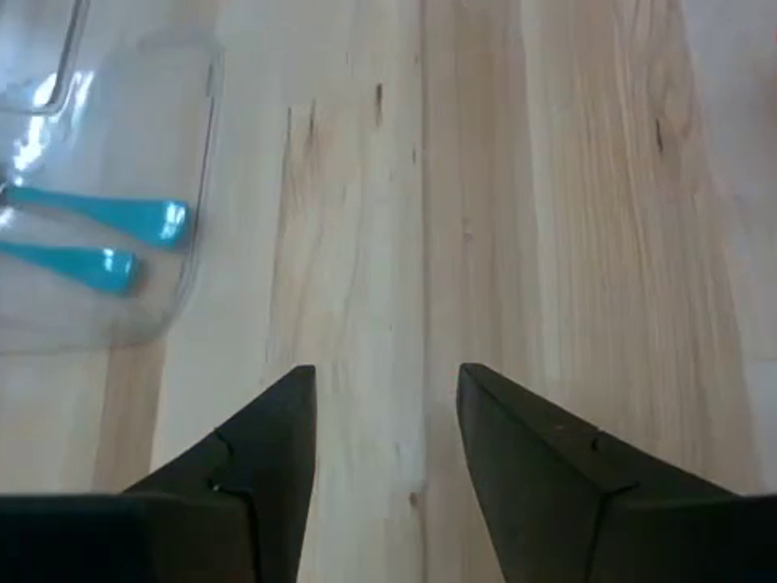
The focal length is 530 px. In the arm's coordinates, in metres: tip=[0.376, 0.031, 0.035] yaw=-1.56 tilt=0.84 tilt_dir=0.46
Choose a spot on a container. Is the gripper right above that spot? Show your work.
Container: pixel (21, 110)
Where the gripper would land: (450, 417)
Error right in the picture: about -0.220 m
Error up in the picture: about 0.178 m
Picture right, in the arm's axes = (cos(yaw), sin(yaw)) = (cos(-1.56), sin(-1.56)) = (0.011, -1.000)
Picture up, in the arm's axes = (-sin(yaw), cos(yaw)) = (1.000, 0.011)
Move = error right * picture right + error up * picture up = -0.220 * (0.011, -1.000) + 0.178 * (1.000, 0.011) = (0.176, 0.222) m
Target = tip + move = (0.376, 0.031) + (0.176, 0.222) = (0.552, 0.253) m
Length of the move = sqrt(0.176^2 + 0.222^2) = 0.283 m
Lined up (within 0.02 m)? 0.283 >= 0.02, so no
